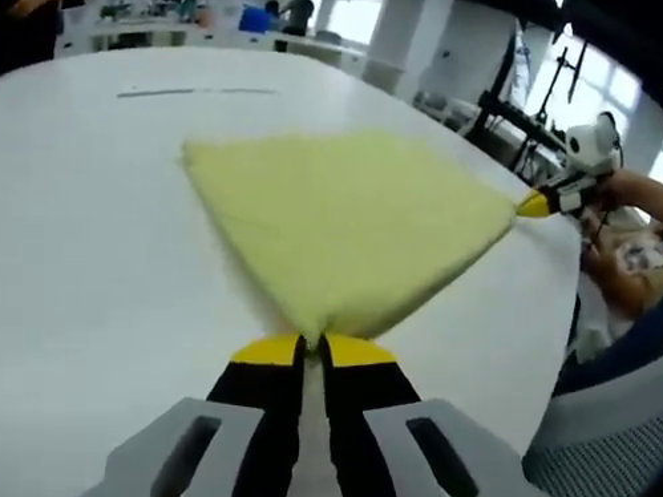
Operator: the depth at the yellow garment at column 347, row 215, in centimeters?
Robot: 21.3 centimeters
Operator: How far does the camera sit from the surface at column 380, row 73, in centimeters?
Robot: 354.2 centimeters
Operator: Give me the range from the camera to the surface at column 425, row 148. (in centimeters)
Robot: 42.3 centimeters
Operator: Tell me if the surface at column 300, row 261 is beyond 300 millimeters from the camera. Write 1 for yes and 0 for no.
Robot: 0
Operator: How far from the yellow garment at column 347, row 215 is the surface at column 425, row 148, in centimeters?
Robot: 28.8 centimeters
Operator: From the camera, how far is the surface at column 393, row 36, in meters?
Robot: 3.276 meters
